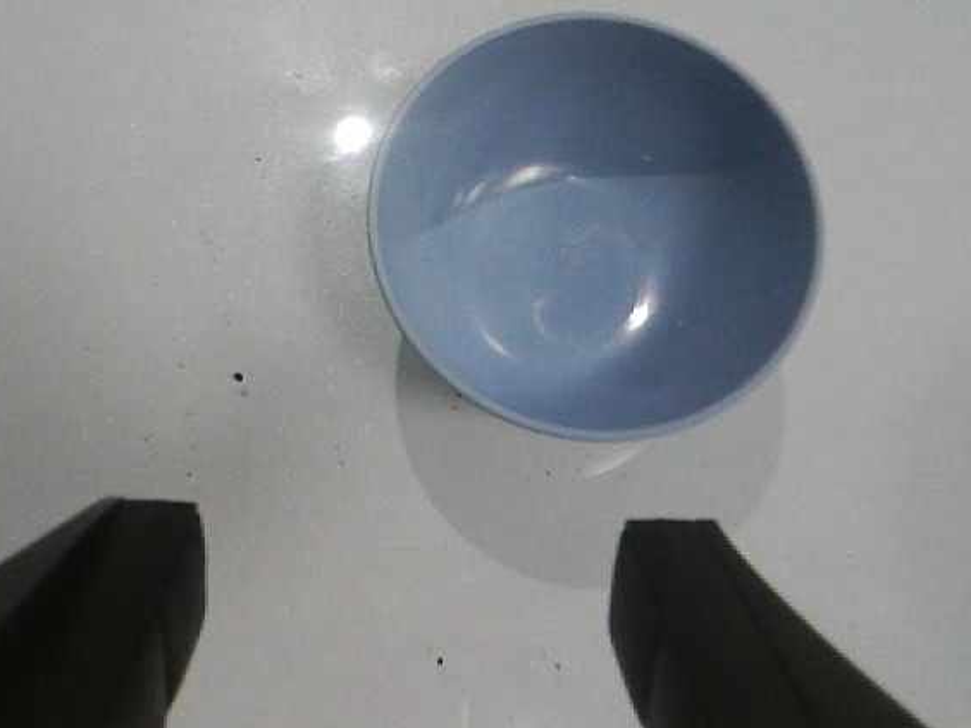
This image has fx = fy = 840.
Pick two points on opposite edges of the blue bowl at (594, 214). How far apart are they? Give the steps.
Real size: about 13.5 cm
Edge pixels: (390, 126), (794, 328)
Apparent size = sqrt((794 - 390)^2 + (328 - 126)^2) = 452 px
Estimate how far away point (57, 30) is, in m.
0.337
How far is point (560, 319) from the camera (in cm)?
30.3
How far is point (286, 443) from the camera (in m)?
0.296
